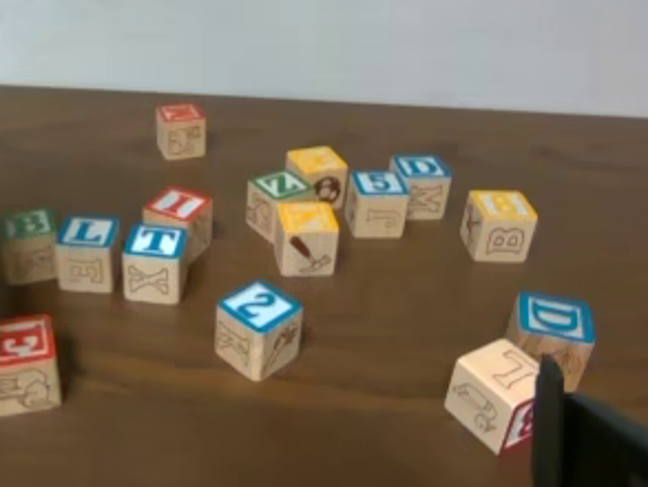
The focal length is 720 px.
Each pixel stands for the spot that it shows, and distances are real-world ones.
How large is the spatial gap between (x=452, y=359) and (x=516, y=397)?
0.061 metres

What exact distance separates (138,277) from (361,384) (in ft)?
0.403

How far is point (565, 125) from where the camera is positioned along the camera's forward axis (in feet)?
2.035

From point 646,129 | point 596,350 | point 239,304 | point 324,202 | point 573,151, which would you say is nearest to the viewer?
point 239,304

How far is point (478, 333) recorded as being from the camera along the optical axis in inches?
15.29

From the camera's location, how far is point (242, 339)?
13.01 inches

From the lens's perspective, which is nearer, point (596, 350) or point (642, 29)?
point (596, 350)

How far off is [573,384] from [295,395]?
125 millimetres

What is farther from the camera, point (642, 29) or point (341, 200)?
point (642, 29)

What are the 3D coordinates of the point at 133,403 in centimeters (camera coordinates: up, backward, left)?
(-7.2, -31.5, 8.5)

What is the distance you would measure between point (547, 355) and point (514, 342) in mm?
34

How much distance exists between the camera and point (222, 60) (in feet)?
1.960

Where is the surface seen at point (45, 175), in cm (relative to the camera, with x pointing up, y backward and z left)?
(4.7, -47.3, 19.3)

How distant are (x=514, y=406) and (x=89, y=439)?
173 mm

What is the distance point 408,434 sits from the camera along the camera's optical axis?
32.4cm

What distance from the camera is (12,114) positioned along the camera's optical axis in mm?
549

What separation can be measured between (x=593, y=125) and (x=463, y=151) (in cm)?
12.9

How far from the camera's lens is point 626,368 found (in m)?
0.382

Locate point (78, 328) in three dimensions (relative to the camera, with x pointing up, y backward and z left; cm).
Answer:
(-4.4, -35.0, 12.4)

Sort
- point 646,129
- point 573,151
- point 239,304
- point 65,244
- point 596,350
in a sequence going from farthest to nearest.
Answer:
point 646,129 → point 573,151 → point 596,350 → point 65,244 → point 239,304

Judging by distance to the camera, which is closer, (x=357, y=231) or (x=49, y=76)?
(x=357, y=231)

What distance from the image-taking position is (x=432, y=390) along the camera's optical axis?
350 millimetres

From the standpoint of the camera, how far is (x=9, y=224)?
36.6cm
